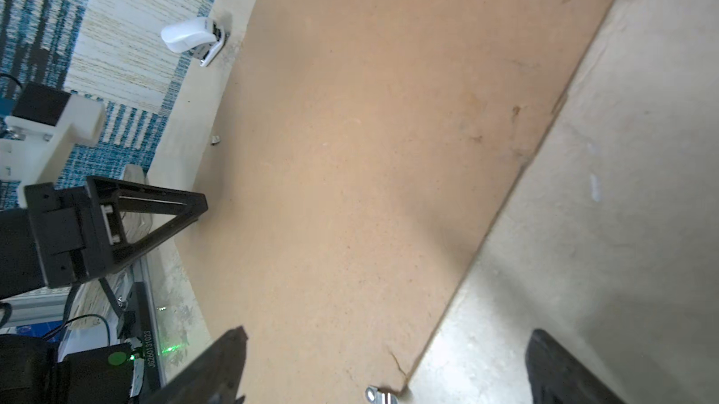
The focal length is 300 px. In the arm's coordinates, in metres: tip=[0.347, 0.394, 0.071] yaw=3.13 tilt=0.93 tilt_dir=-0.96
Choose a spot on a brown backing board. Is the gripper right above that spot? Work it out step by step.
Brown backing board: at (422, 29)
Going straight down, the gripper lands at: (453, 323)
Offset right in the image ≈ -0.008 m
Offset up in the image ≈ 0.144 m
Image right, in the arm's axes = (cos(yaw), sin(yaw)) = (cos(3.13), sin(3.13)) = (-1.000, 0.012)
Image up, in the arm's axes = (-sin(yaw), cos(yaw)) = (-0.012, -1.000)
Move = offset right × image right + offset up × image up = -0.008 × (-1.000, 0.012) + 0.144 × (-0.012, -1.000) = (0.006, -0.144) m
Goal = tip + move = (0.347, 0.394) + (0.006, -0.144) = (0.353, 0.250) m
Length of the move = √(0.006² + (-0.144)²) = 0.144 m
Lined up (within 0.02 m)? 0.144 ≥ 0.02, so no
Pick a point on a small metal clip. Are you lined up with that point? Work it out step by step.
Small metal clip: at (383, 399)
Going straight down, the gripper lands at: (453, 323)
Offset right in the image ≈ -0.040 m
Offset up in the image ≈ -0.036 m
Image right, in the arm's axes = (cos(yaw), sin(yaw)) = (cos(3.13), sin(3.13)) = (-1.000, 0.012)
Image up, in the arm's axes = (-sin(yaw), cos(yaw)) = (-0.012, -1.000)
Move = offset right × image right + offset up × image up = -0.040 × (-1.000, 0.012) + (-0.036) × (-0.012, -1.000) = (0.040, 0.036) m
Goal = tip + move = (0.347, 0.394) + (0.040, 0.036) = (0.387, 0.430) m
Length of the move = √(0.040² + 0.036²) = 0.054 m
Lined up (within 0.02 m)? 0.054 ≥ 0.02, so no
